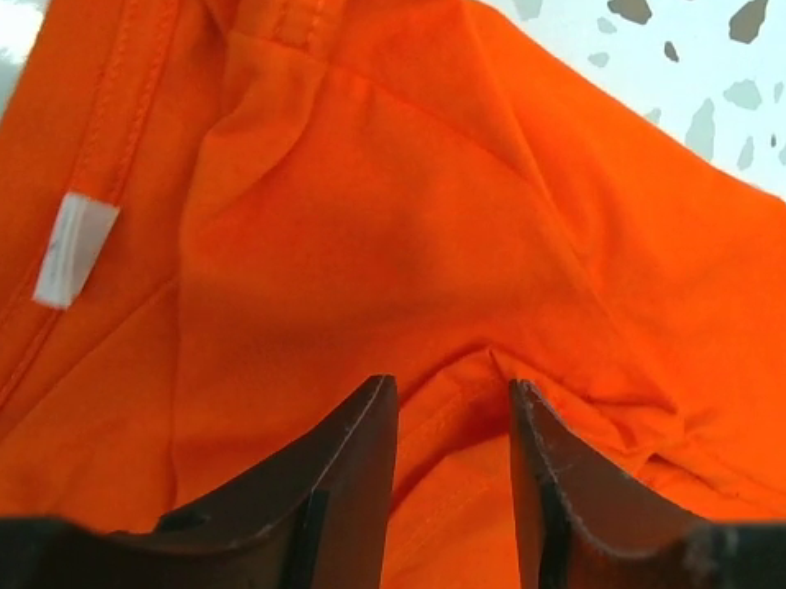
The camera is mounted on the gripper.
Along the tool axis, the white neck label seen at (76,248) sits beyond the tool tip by 3 centimetres.
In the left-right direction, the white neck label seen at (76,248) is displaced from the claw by 10 centimetres left.
